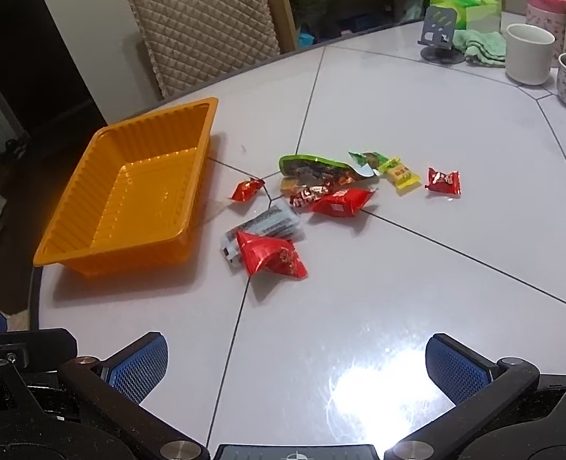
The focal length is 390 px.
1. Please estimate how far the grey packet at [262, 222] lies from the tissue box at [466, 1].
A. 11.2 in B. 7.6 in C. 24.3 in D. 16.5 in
C. 24.3 in
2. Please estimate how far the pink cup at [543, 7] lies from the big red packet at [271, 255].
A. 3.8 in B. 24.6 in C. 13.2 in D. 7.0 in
B. 24.6 in
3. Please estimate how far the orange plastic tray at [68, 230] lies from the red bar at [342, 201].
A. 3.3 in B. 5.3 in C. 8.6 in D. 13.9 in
D. 13.9 in
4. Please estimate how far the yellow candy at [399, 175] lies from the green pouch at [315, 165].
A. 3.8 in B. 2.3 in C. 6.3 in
A. 3.8 in
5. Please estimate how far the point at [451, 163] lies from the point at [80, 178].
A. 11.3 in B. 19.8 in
B. 19.8 in
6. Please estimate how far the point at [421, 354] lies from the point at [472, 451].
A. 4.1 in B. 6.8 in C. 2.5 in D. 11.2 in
D. 11.2 in
